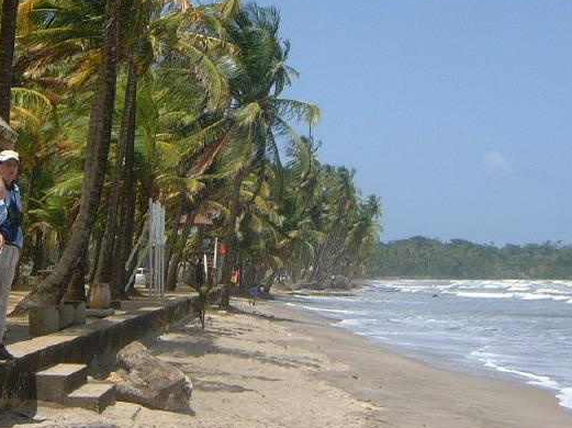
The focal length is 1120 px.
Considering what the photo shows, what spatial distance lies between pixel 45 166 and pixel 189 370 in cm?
1909

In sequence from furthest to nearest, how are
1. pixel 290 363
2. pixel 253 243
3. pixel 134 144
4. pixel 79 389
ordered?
pixel 253 243 > pixel 134 144 > pixel 290 363 > pixel 79 389

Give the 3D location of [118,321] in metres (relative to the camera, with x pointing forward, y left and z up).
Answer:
(14.58, 2.20, -1.40)

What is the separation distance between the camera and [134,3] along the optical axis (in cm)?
1576

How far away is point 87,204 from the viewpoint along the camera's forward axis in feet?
48.7

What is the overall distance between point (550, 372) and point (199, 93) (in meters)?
10.2

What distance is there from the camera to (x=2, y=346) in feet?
27.1

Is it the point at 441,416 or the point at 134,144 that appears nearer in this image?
the point at 441,416

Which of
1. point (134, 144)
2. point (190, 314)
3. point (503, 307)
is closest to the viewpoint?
point (134, 144)

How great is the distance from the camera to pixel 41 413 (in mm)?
8675

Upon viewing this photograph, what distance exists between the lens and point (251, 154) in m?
32.0

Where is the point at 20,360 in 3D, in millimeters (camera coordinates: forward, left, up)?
(8610, 2056, -1133)

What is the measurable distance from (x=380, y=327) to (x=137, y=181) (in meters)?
13.1

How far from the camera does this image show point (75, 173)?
3039cm

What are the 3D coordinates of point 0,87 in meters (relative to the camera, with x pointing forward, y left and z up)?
(12.46, 3.23, 1.43)

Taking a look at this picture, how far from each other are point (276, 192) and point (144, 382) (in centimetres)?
4044

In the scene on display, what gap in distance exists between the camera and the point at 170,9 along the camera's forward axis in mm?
18234

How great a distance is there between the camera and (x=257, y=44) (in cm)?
3195

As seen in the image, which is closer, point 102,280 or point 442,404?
point 442,404

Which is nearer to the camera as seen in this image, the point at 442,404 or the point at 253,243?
the point at 442,404

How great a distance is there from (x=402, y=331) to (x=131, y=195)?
51.9 feet

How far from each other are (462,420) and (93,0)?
30.0ft

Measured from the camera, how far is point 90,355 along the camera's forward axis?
1209cm
